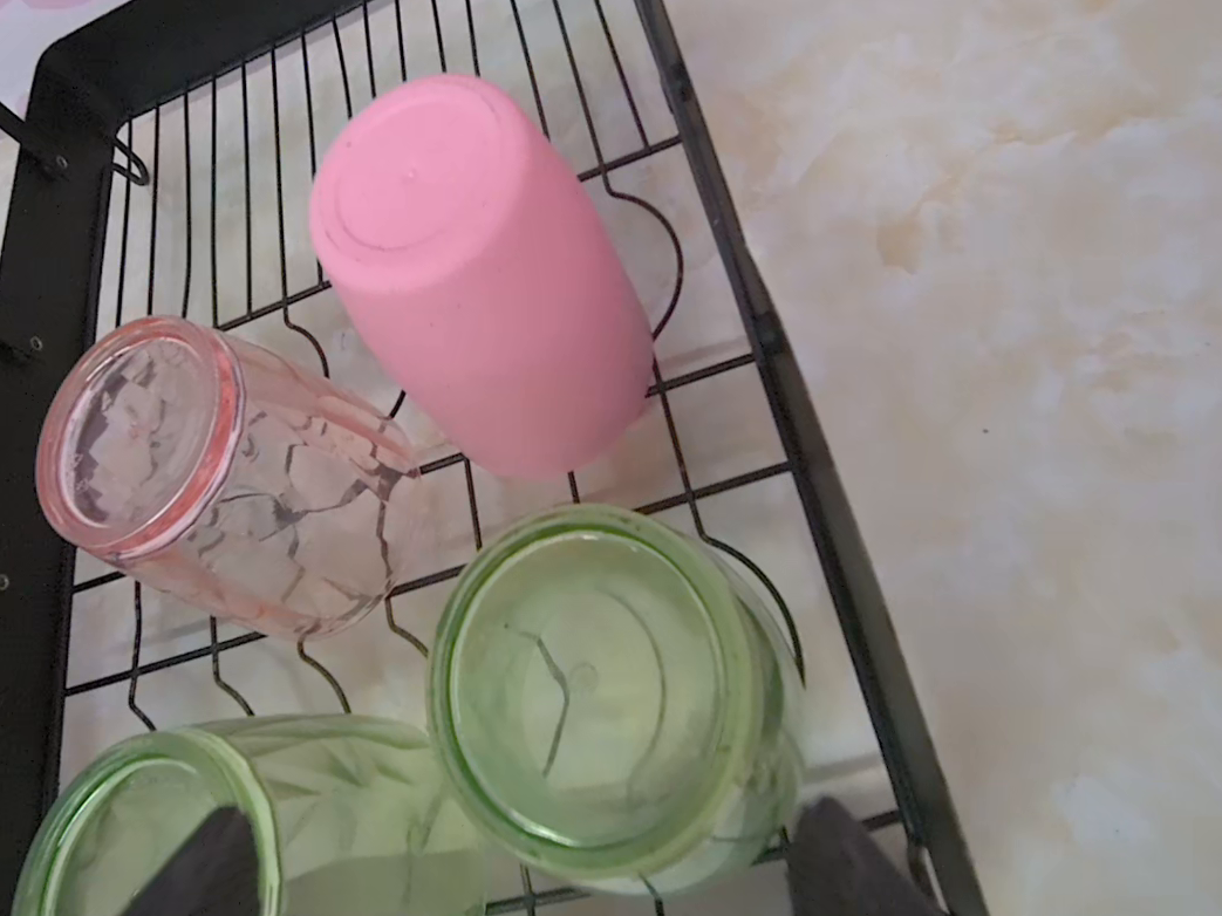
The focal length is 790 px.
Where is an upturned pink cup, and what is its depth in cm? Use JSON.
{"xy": [480, 306], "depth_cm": 18.4}
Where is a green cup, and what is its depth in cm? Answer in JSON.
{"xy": [369, 853], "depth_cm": 17.5}
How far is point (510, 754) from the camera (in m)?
0.147
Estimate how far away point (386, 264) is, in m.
0.180
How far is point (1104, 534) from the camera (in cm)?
22.3
